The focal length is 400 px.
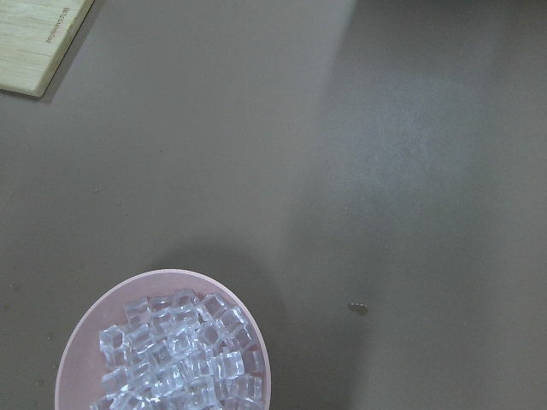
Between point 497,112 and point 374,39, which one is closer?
point 497,112

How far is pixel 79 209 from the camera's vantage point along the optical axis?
51.7 centimetres

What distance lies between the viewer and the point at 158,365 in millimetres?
371

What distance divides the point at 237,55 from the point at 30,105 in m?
0.32

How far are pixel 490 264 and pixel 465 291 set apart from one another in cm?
4.2

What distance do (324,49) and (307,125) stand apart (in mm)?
122

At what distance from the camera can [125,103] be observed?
0.56 meters

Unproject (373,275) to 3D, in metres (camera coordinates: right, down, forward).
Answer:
(0.110, 0.081, 0.443)

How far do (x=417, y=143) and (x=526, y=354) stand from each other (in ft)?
0.85

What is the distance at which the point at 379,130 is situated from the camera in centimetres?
50.1

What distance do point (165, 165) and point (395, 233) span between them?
30.4cm

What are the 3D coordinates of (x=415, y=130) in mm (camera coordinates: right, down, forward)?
(177, -92, 495)

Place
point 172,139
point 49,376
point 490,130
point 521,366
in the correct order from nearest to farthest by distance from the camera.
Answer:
point 521,366, point 49,376, point 490,130, point 172,139

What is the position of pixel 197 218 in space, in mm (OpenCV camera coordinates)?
(-96, 18, 493)

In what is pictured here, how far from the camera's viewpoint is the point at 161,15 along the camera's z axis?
2.008 ft

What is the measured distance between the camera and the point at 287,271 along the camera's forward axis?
0.46m

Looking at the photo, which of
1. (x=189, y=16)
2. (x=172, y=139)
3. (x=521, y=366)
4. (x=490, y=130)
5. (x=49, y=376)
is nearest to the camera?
(x=521, y=366)

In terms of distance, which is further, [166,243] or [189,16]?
[189,16]

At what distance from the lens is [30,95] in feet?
1.94

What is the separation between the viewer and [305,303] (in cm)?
44.2

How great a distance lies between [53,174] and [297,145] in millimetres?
336

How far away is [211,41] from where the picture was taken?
584 millimetres

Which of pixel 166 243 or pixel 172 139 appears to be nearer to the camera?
pixel 166 243
